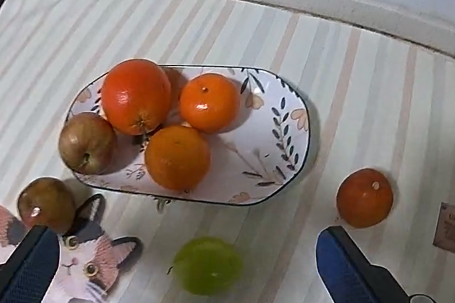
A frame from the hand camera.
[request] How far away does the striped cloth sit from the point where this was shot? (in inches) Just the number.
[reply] 14.1
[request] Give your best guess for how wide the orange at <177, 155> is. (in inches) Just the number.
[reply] 2.4
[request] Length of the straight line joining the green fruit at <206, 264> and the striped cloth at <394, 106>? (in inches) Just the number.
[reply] 10.7
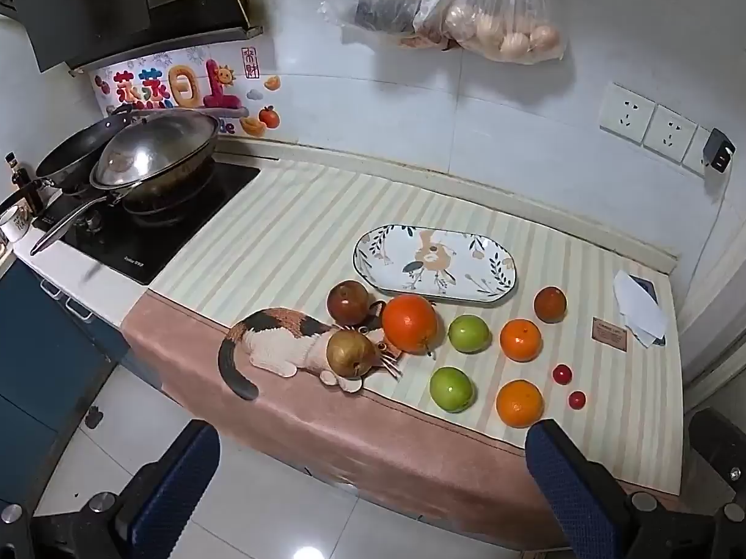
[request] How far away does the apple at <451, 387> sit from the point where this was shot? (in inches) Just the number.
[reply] 18.0
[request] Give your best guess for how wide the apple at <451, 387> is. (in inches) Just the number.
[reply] 2.4
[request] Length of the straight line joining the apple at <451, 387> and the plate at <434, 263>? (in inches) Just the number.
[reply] 9.9
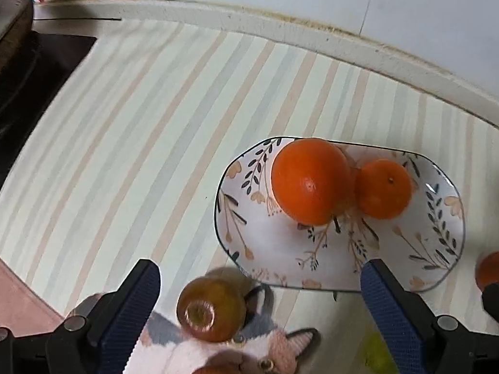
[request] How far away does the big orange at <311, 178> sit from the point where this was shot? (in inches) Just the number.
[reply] 9.7
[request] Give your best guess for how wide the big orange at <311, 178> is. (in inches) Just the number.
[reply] 2.9
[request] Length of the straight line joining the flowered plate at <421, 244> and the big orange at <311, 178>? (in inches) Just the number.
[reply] 6.2
